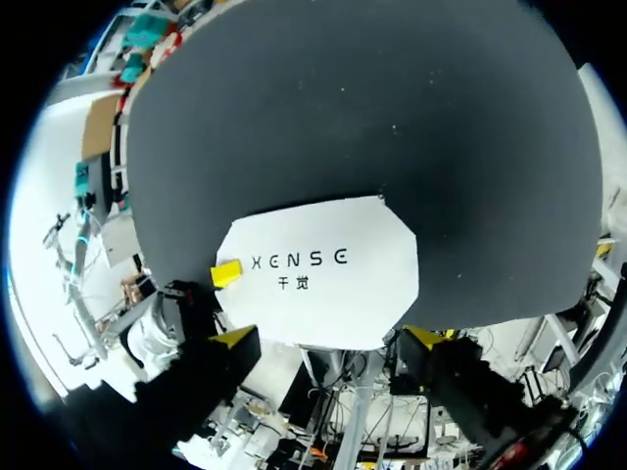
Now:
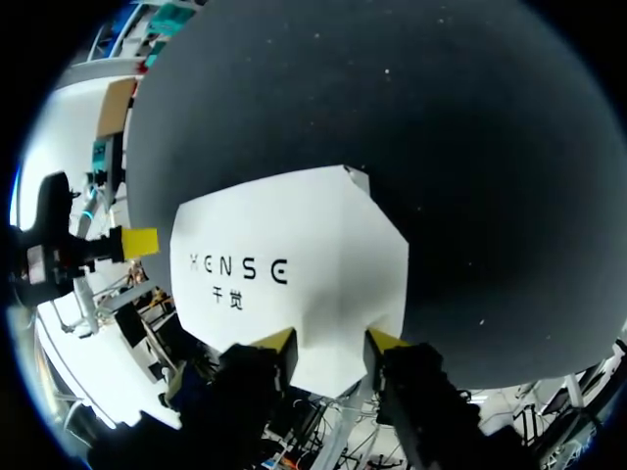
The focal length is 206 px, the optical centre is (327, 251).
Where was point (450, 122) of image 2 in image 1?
[431, 159]
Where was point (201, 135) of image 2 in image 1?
[234, 162]
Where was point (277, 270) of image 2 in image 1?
[339, 256]
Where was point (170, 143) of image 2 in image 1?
[193, 167]
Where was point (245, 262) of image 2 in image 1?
[312, 255]
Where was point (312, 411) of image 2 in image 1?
[327, 398]
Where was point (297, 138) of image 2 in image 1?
[332, 171]
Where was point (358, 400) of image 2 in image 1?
[369, 379]
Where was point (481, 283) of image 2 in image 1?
[456, 252]
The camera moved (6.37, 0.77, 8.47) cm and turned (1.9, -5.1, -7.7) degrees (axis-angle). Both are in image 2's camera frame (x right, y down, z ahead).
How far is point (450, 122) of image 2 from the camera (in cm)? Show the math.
Match in image 1: (431, 159)
Lens distortion: too large to triangulate
Depth by eye ≈ 10.0 cm
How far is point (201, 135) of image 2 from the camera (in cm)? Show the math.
Match in image 1: (234, 162)
Lens distortion: too large to triangulate
Depth by eye ≈ 19.3 cm
